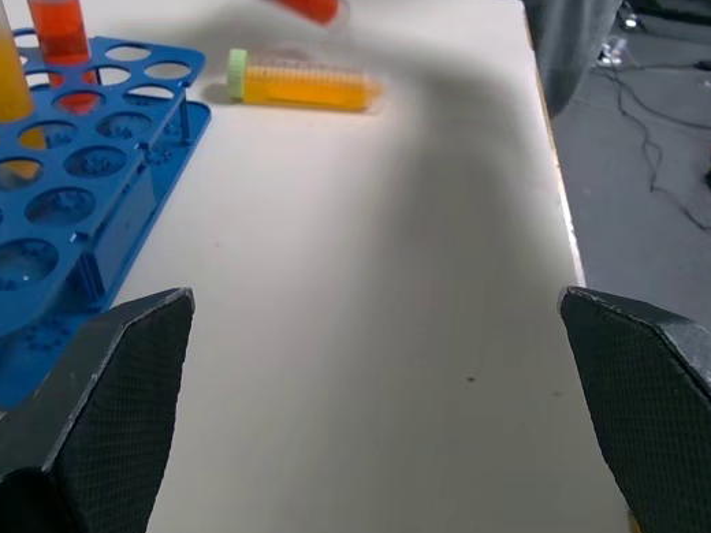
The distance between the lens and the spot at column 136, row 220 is 26 centimeters.
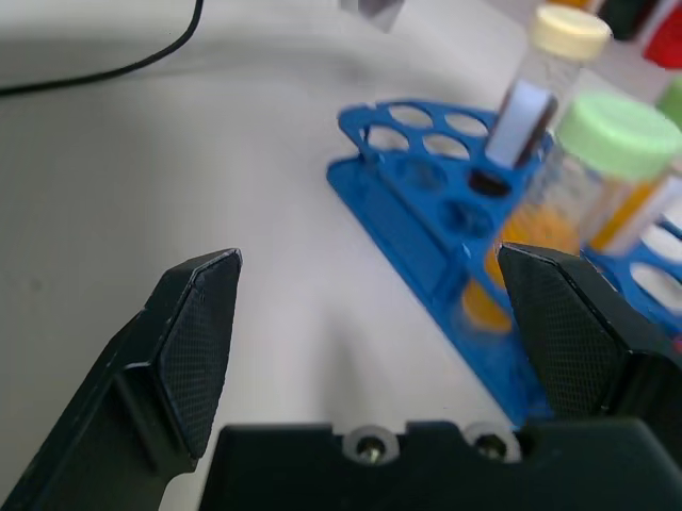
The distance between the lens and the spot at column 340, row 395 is 18 centimeters.
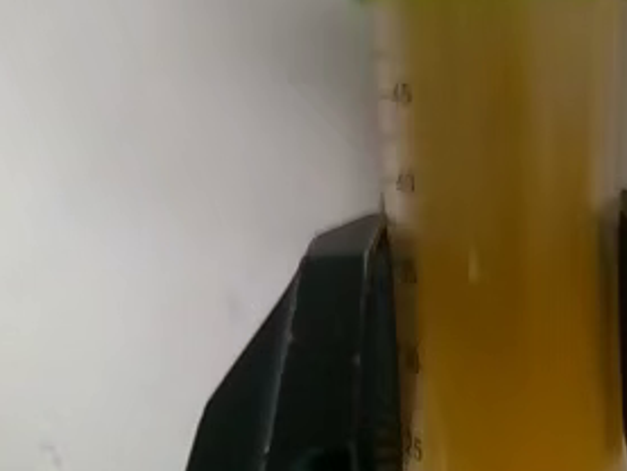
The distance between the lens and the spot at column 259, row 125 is 12 centimeters.
